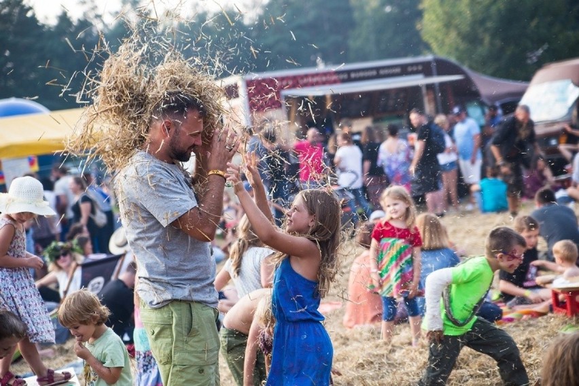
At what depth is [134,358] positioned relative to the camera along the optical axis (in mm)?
4902

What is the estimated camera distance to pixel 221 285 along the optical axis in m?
5.23

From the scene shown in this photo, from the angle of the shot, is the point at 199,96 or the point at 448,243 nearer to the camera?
the point at 199,96

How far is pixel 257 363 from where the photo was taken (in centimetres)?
466

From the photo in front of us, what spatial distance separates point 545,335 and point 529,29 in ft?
87.6

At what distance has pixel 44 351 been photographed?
298 inches

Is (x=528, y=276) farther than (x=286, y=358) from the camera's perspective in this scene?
Yes

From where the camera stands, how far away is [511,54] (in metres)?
31.9

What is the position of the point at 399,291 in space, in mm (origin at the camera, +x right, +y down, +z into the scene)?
(986, 882, 6027)

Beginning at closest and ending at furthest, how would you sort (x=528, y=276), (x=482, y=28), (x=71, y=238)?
(x=528, y=276) < (x=71, y=238) < (x=482, y=28)

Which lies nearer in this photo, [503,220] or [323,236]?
[323,236]

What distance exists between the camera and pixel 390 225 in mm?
5977

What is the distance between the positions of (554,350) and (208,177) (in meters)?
1.77

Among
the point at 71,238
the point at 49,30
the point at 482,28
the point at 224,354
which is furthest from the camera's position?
the point at 49,30

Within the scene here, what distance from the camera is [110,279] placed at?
811cm

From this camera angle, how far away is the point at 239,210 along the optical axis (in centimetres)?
1114

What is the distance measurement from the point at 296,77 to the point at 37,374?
12.5 m

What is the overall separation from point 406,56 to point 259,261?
160ft

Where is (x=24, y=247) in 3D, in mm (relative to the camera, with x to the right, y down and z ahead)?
(-2101, 434, 5328)

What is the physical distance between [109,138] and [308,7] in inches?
2167

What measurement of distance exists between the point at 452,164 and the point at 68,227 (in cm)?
726

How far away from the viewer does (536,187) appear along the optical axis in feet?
41.7

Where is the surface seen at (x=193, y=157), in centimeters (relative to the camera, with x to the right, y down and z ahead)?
(-57, -21, 396)
